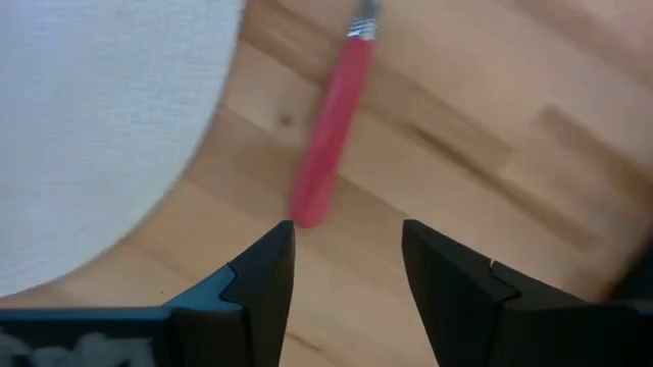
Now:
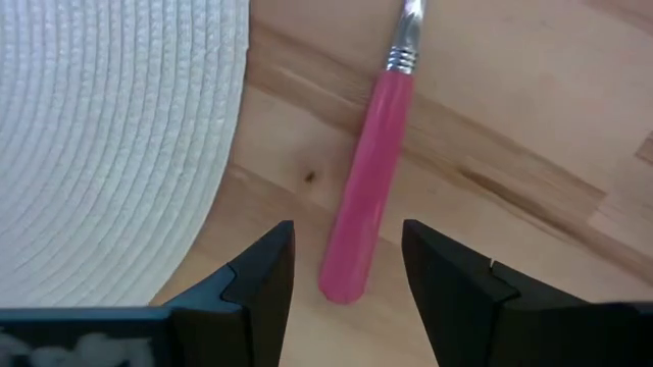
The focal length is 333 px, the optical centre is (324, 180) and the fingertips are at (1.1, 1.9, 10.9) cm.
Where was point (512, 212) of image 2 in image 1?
[443, 161]
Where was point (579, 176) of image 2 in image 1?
[496, 134]
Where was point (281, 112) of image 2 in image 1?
[267, 66]
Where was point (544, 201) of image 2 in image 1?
[467, 152]
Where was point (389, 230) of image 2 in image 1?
[347, 171]
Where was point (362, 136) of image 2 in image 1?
[329, 95]
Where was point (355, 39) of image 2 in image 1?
[328, 7]
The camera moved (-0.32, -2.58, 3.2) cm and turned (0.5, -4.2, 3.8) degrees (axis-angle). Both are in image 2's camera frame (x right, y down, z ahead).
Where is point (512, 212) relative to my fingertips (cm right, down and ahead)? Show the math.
Same point in image 1: (443, 161)
Lens distortion: small
With the camera's turn undone = (443, 161) rotated by (-0.5, 4.2, -3.8) degrees = (470, 154)
Disparity in y = 154 − 212 = -58 px
Pixels from centre = 154 − 180 = -26 px
Depth = (focal length × move down − pixels from centre × move ahead) / disparity = (333 × (-2.58) − (-26) × 3.2) / (-58) = (-859.14 − (-83.2)) / (-58) = -775.94 / (-58) = 13.4 cm
Right of the camera = (x − centre x) × depth / focal length = (512 − 324) × 13.4 / 333 = 7.6 cm
Down from the camera = (y − centre y) × depth / focal length = (212 − 180) × 13.4 / 333 = 1.3 cm
Offset = (right, down, depth) − fingertips = (7.6, 1.3, 13.4) − (1.1, 1.9, 10.9) = (6.5, -0.6, 2.5) cm
If I closed now, would that point be between the fingertips? no
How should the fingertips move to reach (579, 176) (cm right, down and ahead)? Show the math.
Same point in image 1: (496, 134)
Lens distortion: small
With the camera's turn undone = (496, 134) rotated by (-0.5, 4.2, -3.8) degrees = (524, 123)
Disparity in x = 524 − 579 = -55 px
Pixels from centre = 524 − 324 = 200 px
Depth = (focal length × move right − pixels from centre × move ahead) / disparity = (333 × (-0.32) − 200 × 3.2) / (-55) = (-106.56 − 640) / (-55) = -746.56 / (-55) = 13.6 cm
Right of the camera = (x − centre x) × depth / focal length = (579 − 324) × 13.6 / 333 = 10.4 cm
Down from the camera = (y − centre y) × depth / focal length = (176 − 180) × 13.6 / 333 = -0.2 cm
Offset = (right, down, depth) − fingertips = (10.4, -0.2, 13.6) − (1.1, 1.9, 10.9) = (9.3, -2.1, 2.7) cm
If I closed now, would that point be between the fingertips? no
